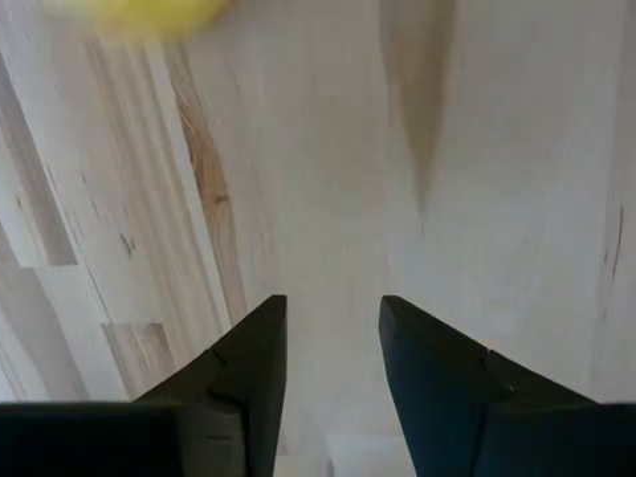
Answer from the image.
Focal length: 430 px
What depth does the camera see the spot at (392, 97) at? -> I'd estimate 7 in.
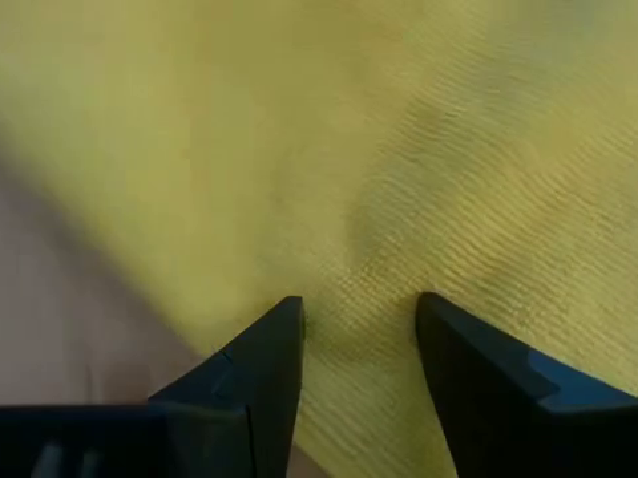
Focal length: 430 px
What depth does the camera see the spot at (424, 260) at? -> I'd estimate 4 in.
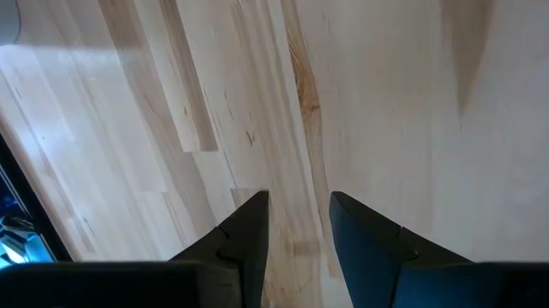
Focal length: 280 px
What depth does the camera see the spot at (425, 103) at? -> I'd estimate 7 in.
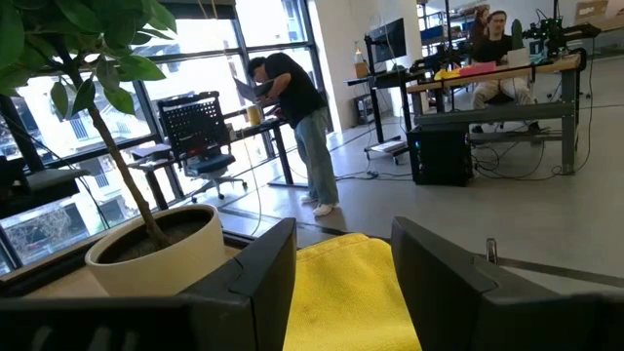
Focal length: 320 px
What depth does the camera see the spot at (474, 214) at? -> I'd estimate 87 in.
